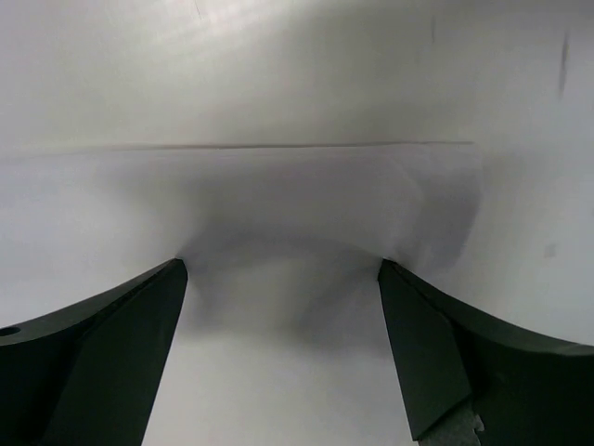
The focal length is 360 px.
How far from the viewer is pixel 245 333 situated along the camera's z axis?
0.17 m

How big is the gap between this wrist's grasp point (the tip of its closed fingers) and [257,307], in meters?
0.03

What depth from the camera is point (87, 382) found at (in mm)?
81

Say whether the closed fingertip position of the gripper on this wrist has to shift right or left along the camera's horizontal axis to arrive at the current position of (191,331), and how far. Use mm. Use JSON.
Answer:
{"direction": "left", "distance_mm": 44}

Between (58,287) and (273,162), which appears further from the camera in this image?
(58,287)

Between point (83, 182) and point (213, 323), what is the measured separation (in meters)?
0.08

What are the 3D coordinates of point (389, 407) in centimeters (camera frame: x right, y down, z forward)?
(4.9, 9.5, 19.2)

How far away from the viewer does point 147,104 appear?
12.0cm

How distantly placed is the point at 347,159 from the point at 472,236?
58 millimetres

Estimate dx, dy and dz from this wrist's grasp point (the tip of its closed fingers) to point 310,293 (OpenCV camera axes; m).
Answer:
(0.012, 0.011, 0.007)

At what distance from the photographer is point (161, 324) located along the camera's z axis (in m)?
0.12

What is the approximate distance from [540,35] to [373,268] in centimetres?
9.4

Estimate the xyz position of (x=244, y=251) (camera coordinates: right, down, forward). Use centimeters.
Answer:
(-2.1, 0.9, 14.7)

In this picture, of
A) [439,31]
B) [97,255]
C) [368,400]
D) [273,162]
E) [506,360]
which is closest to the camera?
[506,360]

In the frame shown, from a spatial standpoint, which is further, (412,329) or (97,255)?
(97,255)

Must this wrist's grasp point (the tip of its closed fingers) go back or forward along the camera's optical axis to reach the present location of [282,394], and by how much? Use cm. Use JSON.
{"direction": "forward", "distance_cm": 4.2}

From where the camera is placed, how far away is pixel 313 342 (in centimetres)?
17.1

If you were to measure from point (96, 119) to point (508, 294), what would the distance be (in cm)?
17.2

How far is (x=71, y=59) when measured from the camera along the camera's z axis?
11.4cm

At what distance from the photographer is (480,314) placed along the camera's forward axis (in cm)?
9.0

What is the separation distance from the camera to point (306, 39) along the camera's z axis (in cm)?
10.8

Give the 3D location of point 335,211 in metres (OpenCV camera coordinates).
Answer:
(0.014, -0.006, 0.136)

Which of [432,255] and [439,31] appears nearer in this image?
[439,31]

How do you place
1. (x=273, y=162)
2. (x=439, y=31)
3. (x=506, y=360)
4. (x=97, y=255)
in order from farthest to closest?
1. (x=97, y=255)
2. (x=273, y=162)
3. (x=439, y=31)
4. (x=506, y=360)

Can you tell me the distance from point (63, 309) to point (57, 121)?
7.0 centimetres

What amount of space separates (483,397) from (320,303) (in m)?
0.09

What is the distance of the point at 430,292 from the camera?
106mm
